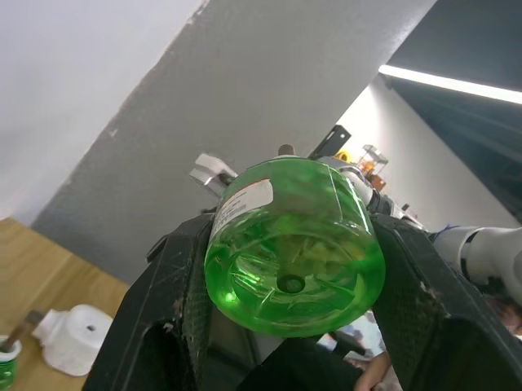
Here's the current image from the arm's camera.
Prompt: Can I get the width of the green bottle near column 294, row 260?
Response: 4.1cm

